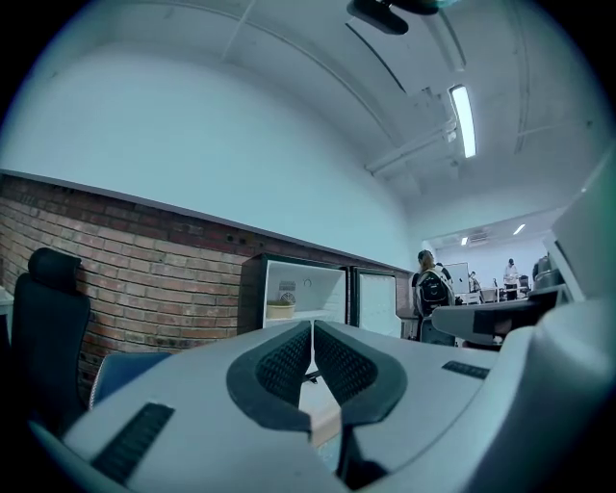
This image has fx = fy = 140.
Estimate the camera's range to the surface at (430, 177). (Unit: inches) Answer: 92.8 inches, roughly.
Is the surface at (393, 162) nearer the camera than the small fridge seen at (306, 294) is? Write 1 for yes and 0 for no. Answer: 0
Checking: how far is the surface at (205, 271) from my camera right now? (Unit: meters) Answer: 0.684 meters, roughly.
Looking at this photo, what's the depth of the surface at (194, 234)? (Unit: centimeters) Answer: Looks like 67.6 centimeters.
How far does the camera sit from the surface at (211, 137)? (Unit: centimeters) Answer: About 65.8 centimeters.
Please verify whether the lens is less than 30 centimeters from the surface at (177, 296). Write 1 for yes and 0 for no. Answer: 0
